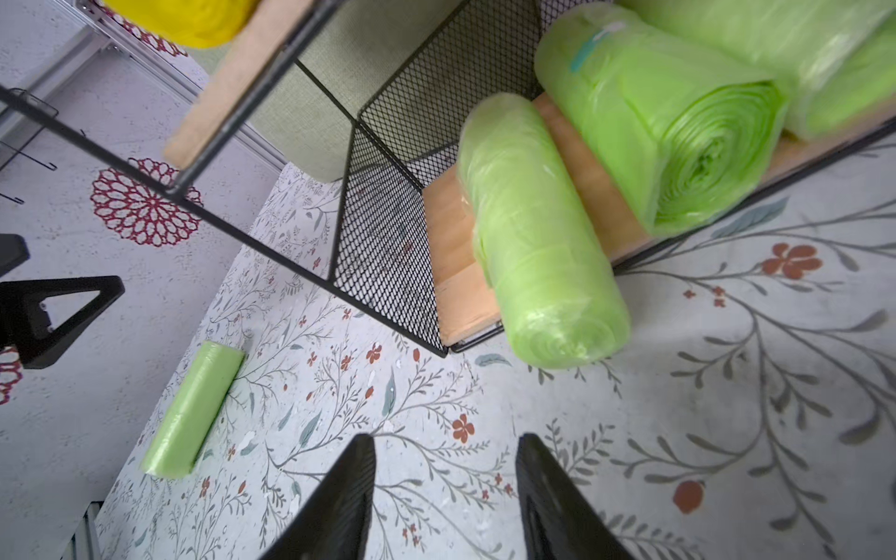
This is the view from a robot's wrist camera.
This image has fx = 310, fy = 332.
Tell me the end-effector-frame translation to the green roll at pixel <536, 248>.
right 3.5 centimetres, up 4.2 centimetres, forward 5.1 centimetres
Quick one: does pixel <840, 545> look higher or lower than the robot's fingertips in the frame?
lower
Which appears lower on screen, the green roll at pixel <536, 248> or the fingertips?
the fingertips
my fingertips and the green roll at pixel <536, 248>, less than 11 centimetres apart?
yes
